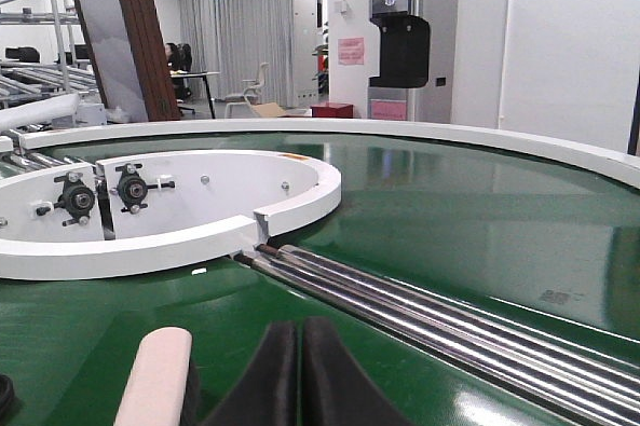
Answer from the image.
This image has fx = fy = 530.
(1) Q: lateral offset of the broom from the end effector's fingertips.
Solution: Left by 8.1 cm.
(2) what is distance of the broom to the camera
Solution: Approximately 31.6 cm.
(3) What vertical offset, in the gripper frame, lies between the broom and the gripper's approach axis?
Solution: Down by 14.2 cm.
